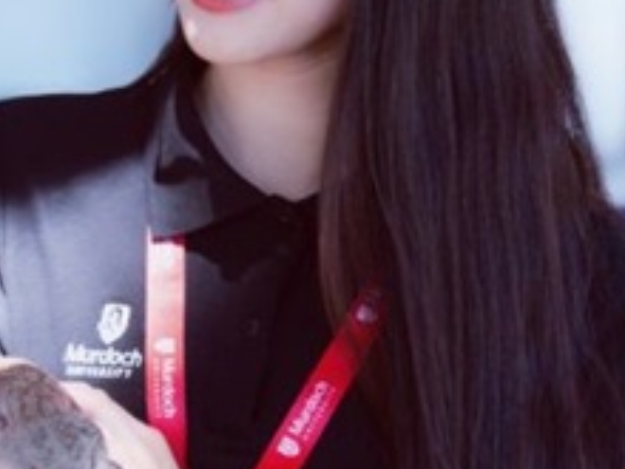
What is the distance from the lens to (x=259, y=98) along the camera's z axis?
1337mm

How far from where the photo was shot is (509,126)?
1.30 m

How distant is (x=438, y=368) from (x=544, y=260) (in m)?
0.09

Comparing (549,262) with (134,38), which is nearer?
(549,262)

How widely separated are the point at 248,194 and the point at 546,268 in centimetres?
17

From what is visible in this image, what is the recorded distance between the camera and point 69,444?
1098mm

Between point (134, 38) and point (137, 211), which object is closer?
point (137, 211)

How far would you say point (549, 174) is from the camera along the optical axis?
131 centimetres

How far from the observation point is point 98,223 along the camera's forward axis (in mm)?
1309

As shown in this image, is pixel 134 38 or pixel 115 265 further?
pixel 134 38

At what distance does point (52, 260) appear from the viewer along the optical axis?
130cm

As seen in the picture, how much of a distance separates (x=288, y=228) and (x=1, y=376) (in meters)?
0.24

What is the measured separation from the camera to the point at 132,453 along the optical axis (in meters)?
1.20

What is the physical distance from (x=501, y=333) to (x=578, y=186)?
114mm

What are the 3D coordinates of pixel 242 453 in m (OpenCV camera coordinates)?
(-0.04, 0.12, 1.27)

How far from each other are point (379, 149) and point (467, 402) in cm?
14

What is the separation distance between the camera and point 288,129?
134 centimetres

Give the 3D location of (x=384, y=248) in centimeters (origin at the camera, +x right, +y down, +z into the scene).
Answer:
(4, 1, 127)

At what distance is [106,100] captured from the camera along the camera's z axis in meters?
1.36

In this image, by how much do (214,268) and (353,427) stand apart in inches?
4.6

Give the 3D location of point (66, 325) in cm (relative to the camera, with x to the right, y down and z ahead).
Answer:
(-14, 5, 129)
